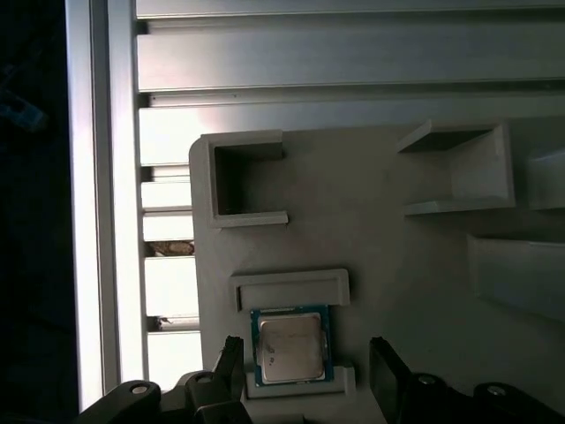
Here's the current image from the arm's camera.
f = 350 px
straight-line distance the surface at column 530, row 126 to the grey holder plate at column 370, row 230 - 10.3cm
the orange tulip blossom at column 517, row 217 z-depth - no orange tulip blossom in view
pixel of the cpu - column 290, row 347
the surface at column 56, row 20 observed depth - 101.4cm
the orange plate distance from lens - not in frame
